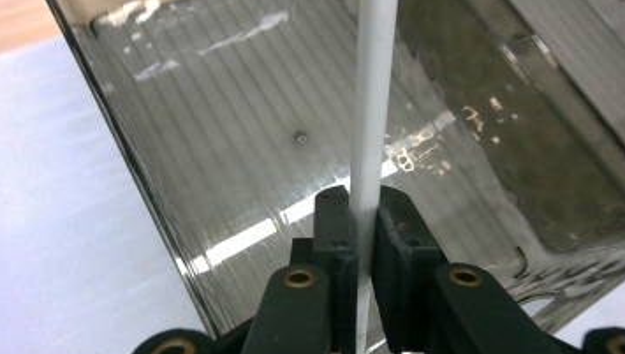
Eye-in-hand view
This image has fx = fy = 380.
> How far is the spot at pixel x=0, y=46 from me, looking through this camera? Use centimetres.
~24.1 centimetres
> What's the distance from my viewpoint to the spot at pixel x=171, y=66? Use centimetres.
~22.9 centimetres
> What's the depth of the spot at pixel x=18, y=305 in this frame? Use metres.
~0.179 metres
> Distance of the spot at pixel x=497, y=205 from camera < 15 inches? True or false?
true
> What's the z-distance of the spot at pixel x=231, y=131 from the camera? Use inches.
~8.6 inches
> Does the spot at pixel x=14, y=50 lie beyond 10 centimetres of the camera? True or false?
true
